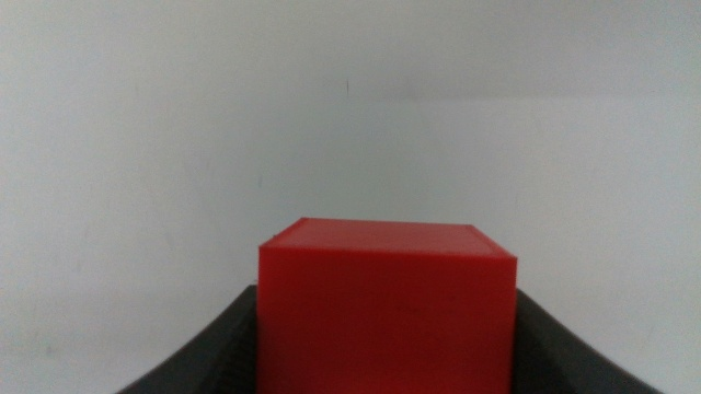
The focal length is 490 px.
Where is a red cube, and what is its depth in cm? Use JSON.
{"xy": [388, 293], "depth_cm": 10.1}
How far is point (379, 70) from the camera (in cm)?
26.2
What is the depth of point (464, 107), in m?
0.26
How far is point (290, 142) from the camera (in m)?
0.26
